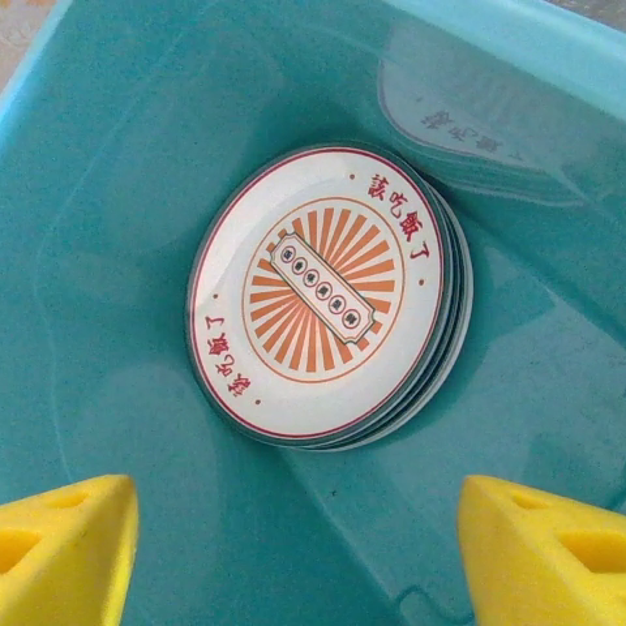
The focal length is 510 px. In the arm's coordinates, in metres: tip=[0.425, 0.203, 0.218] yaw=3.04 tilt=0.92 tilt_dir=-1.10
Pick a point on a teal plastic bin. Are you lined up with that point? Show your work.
Teal plastic bin: at (560, 131)
Where the gripper would land if lowered straight down: (531, 470)
Gap right in the picture ≈ 0.048 m
Gap up in the picture ≈ 0.083 m
Picture right, in the arm's axes = (cos(yaw), sin(yaw)) = (cos(3.04), sin(3.04)) = (-0.995, 0.101)
Picture up, in the arm's axes = (-sin(yaw), cos(yaw)) = (-0.101, -0.995)
Move = gap right × picture right + gap up × picture up = 0.048 × (-0.995, 0.101) + 0.083 × (-0.101, -0.995) = (-0.056, -0.078) m
New position = tip + move = (0.425, 0.203) + (-0.056, -0.078) = (0.369, 0.125) m
Length of the move = √((-0.056)² + (-0.078)²) = 0.096 m
Lined up (within 0.02 m)? 0.096 ≥ 0.02, so no
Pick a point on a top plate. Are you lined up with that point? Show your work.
Top plate: at (316, 292)
Where the gripper would land if lowered straight down: (531, 470)
Gap right in the picture ≈ -0.101 m
Gap up in the picture ≈ 0.100 m
Picture right, in the arm's axes = (cos(yaw), sin(yaw)) = (cos(3.04), sin(3.04)) = (-0.995, 0.101)
Picture up, in the arm's axes = (-sin(yaw), cos(yaw)) = (-0.101, -0.995)
Move = gap right × picture right + gap up × picture up = -0.101 × (-0.995, 0.101) + 0.100 × (-0.101, -0.995) = (0.090, -0.110) m
New position = tip + move = (0.425, 0.203) + (0.090, -0.110) = (0.515, 0.093) m
Length of the move = √(0.090² + (-0.110)²) = 0.142 m
Lined up (within 0.02 m)? 0.142 ≥ 0.02, so no
